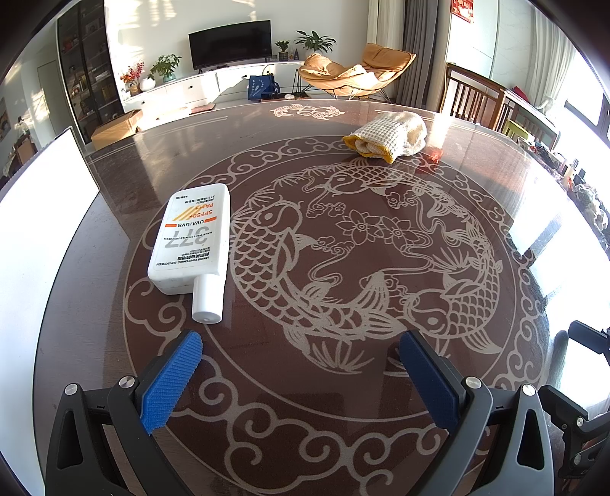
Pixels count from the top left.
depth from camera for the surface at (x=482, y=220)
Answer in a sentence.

The range from the camera to the surface at (x=482, y=220) is 6.7 inches.

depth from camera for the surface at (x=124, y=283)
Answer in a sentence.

The range from the camera to the surface at (x=124, y=283) is 5.2 inches.

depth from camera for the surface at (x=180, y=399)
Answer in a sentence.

The range from the camera to the surface at (x=180, y=399) is 3.7 inches.

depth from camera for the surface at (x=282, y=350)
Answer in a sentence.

The range from the camera to the surface at (x=282, y=350) is 4.4 inches.

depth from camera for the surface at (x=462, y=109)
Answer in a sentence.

The range from the camera to the surface at (x=462, y=109) is 54.5 inches.

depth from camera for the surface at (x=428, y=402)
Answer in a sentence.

The range from the camera to the surface at (x=428, y=402) is 2.8 inches.

